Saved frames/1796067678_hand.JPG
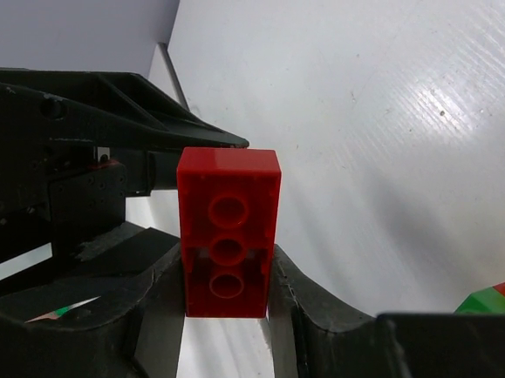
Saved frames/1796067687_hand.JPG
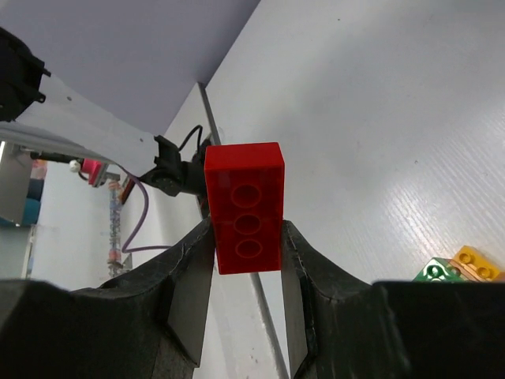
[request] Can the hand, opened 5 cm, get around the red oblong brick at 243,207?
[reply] Yes.
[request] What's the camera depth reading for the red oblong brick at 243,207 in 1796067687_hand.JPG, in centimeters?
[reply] 13.1
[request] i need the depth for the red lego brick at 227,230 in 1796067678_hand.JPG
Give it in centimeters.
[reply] 11.4
